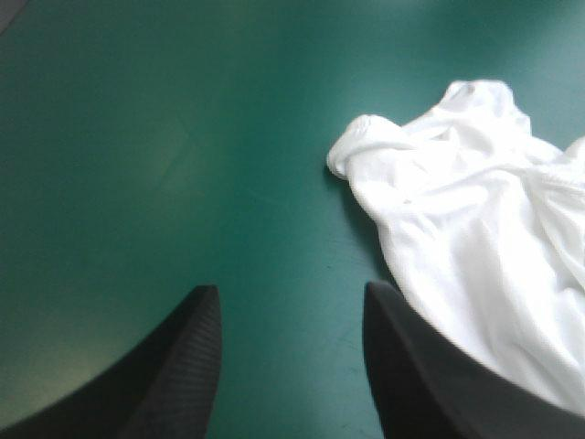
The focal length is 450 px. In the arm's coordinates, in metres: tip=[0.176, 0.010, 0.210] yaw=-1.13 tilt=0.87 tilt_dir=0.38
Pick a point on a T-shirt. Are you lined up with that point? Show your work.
T-shirt: pixel (475, 229)
Where the gripper would land, going straight down: (276, 384)
Gap right in the picture: about 0.127 m
Gap up in the picture: about 0.087 m
Picture right, in the arm's axes = (cos(yaw), sin(yaw)) = (cos(-1.13), sin(-1.13)) = (0.427, -0.904)
Picture up, in the arm's axes = (-sin(yaw), cos(yaw)) = (0.904, 0.427)
Move = gap right * picture right + gap up * picture up = 0.127 * (0.427, -0.904) + 0.087 * (0.904, 0.427) = (0.133, -0.078) m
New position = tip + move = (0.176, 0.010) + (0.133, -0.078) = (0.309, -0.068) m
Length of the move = sqrt(0.133^2 + (-0.078)^2) = 0.154 m
Lined up (within 0.02 m)? 0.154 >= 0.02, so no
